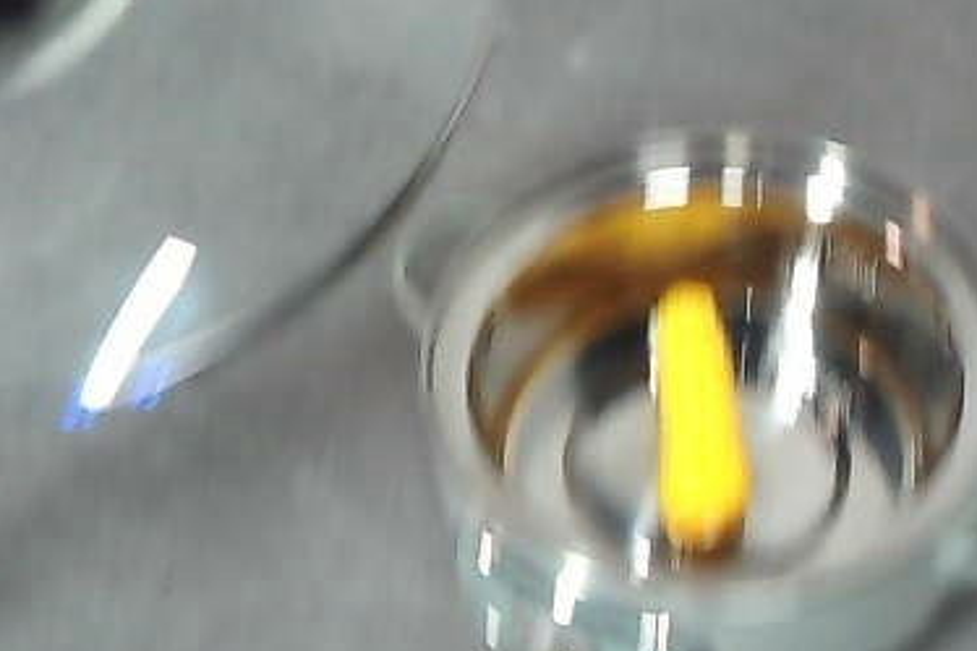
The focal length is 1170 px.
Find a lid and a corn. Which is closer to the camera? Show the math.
Lid: at (116, 155), depth ≈ 75.9 cm
Corn: at (698, 414), depth ≈ 53.8 cm
Depths: 53.8 < 75.9
Closer to the camera: corn
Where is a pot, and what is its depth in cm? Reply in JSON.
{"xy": [740, 500], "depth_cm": 52.7}
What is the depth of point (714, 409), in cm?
54.0
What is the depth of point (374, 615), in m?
0.58
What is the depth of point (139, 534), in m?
0.61
